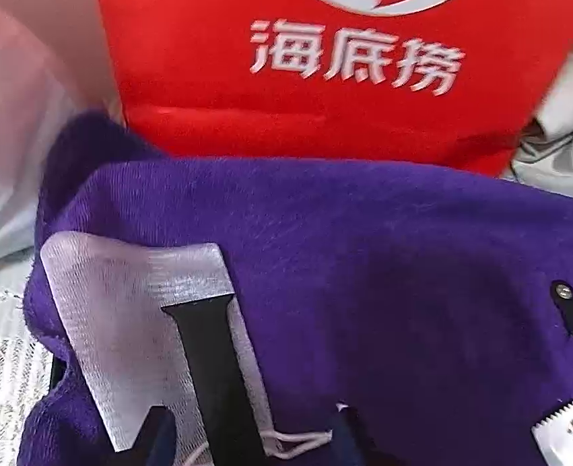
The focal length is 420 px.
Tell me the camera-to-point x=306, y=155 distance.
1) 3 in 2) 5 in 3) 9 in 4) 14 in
3
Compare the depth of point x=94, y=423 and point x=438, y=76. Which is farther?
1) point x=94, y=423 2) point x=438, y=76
2
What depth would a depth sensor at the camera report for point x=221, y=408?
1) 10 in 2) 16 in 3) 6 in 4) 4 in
3
